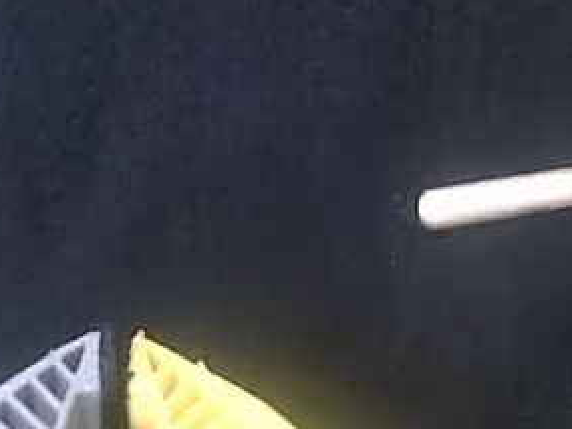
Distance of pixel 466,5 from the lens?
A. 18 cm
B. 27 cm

A

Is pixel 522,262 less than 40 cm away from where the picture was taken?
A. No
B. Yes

B

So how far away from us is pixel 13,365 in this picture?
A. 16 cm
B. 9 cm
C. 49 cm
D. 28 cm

A

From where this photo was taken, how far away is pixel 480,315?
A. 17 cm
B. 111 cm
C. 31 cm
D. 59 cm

A

